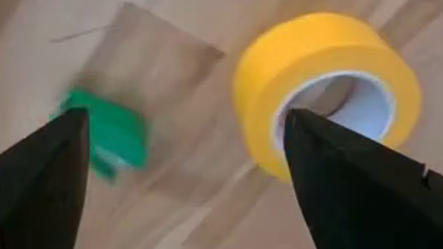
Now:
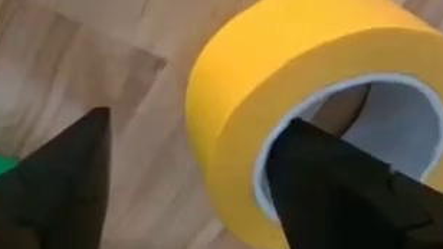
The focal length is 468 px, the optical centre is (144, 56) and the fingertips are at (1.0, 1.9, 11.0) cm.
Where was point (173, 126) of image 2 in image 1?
[224, 97]
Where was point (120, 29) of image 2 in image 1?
[200, 32]
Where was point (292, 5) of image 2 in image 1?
[305, 26]
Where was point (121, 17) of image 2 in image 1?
[202, 25]
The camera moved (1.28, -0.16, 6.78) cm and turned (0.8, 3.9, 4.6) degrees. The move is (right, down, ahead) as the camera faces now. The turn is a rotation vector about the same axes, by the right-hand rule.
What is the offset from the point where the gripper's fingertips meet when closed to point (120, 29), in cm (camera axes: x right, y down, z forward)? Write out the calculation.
In image 1: (200, 32)
Lens distortion: small
With the camera's turn undone = (200, 32) rotated by (-0.8, -3.9, -4.6) degrees = (166, 36)
Parallax in x = 166 − 120 = 46 px
Pixels from centre = 166 − 144 = 22 px
Depth = (focal length × move right − pixels from centre × move ahead) ÷ parallax = (468 × 1.28 − 22 × 6.78) ÷ 46 = (599.04 − 149.16) ÷ 46 = 449.88 ÷ 46 = 9.8 cm
Right of the camera = (x − centre x) × depth ÷ focal length = (120 − 144) × 9.8 ÷ 468 = -0.5 cm
Down from the camera = (y − centre y) × depth ÷ focal length = (29 − 56) × 9.8 ÷ 468 = -0.6 cm
Offset = (right, down, depth) − fingertips = (-0.5, -0.6, 9.8) − (1.0, 1.9, 11.0) = (-1.5, -2.5, -1.2) cm
Is that point where the fingertips would close? no
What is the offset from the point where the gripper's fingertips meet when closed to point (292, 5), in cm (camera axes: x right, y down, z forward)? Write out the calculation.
In image 1: (305, 26)
Lens distortion: small
With the camera's turn undone = (305, 26) rotated by (-0.8, -3.9, -4.6) degrees = (267, 22)
Parallax in x = 267 − 292 = -25 px
Pixels from centre = 267 − 144 = 123 px
Depth = (focal length × move right − pixels from centre × move ahead) ÷ parallax = (468 × 1.28 − 123 × 6.78) ÷ (-25) = (599.04 − 833.94) ÷ (-25) = -234.9 ÷ (-25) = 9.4 cm
Right of the camera = (x − centre x) × depth ÷ focal length = (292 − 144) × 9.4 ÷ 468 = 3.0 cm
Down from the camera = (y − centre y) × depth ÷ focal length = (5 − 56) × 9.4 ÷ 468 = -1.0 cm
Offset = (right, down, depth) − fingertips = (3.0, -1.0, 9.4) − (1.0, 1.9, 11.0) = (2.0, -2.9, -1.6) cm
Is that point where the fingertips would close? no
